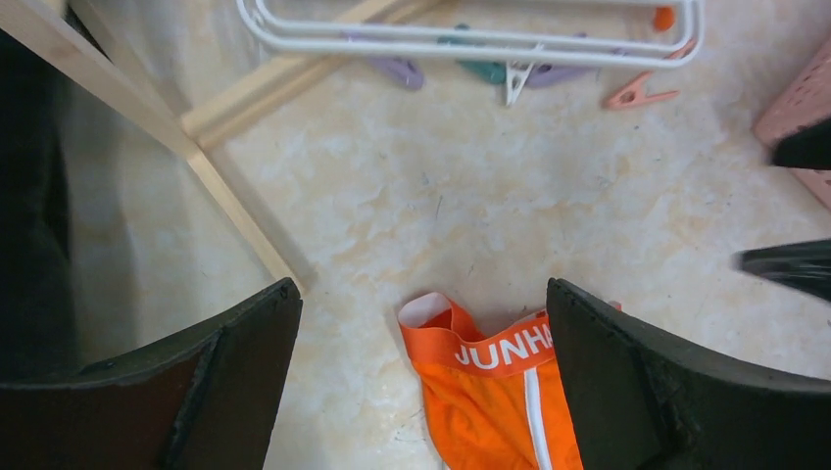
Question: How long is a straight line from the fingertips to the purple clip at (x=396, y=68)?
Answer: 0.233 meters

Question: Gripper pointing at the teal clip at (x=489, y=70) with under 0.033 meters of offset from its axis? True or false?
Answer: false

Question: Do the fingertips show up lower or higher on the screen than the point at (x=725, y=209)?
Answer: lower

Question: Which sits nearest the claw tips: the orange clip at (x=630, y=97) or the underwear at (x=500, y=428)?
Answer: the underwear

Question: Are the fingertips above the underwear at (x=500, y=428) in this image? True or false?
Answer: true

